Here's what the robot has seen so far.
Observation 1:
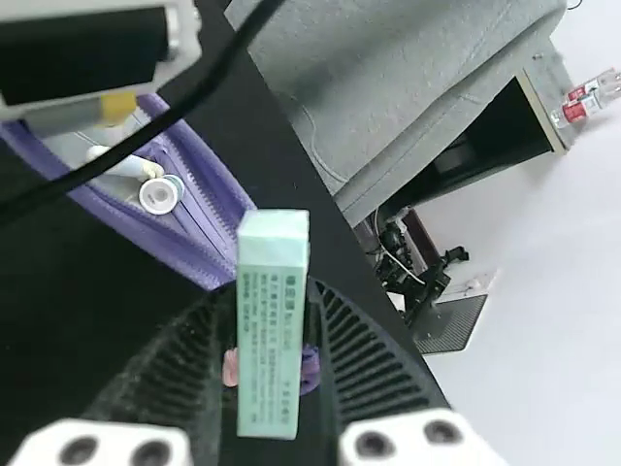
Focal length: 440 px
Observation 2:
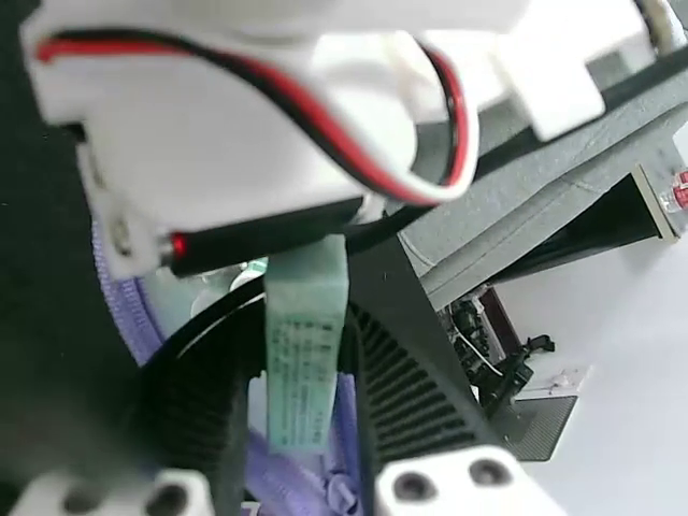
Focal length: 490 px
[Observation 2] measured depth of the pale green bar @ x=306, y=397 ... 13cm
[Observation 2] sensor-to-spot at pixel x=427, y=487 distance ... 8cm
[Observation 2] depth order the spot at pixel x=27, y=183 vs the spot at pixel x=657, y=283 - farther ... the spot at pixel x=657, y=283
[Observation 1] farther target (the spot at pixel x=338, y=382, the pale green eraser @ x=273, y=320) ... the pale green eraser @ x=273, y=320
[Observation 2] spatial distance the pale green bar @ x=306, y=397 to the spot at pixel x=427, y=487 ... 5cm
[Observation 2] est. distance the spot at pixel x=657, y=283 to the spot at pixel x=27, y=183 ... 186cm
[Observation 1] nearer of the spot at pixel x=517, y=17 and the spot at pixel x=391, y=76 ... the spot at pixel x=517, y=17
